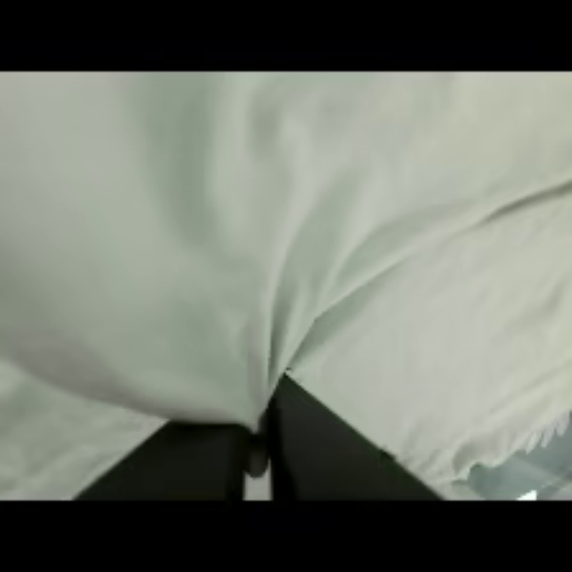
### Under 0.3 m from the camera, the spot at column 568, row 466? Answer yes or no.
No

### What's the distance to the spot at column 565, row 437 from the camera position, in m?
~0.464 m

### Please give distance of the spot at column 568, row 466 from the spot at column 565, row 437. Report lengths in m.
~0.040 m

